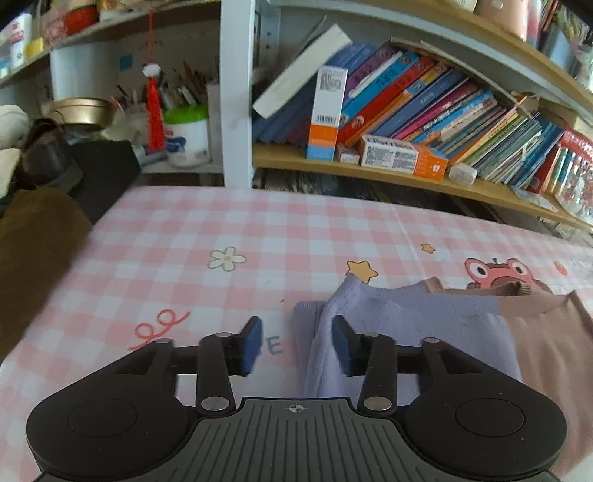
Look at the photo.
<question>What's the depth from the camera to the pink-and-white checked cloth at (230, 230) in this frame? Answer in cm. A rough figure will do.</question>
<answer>32 centimetres</answer>
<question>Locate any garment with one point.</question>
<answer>(426, 315)</answer>
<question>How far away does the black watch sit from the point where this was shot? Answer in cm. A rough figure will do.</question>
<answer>No black watch in view, so I can't say.</answer>
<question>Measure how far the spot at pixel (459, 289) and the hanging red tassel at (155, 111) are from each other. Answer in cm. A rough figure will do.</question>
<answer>48 centimetres</answer>
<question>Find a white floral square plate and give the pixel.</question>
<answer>I can't answer that: there isn't a white floral square plate in the photo.</answer>
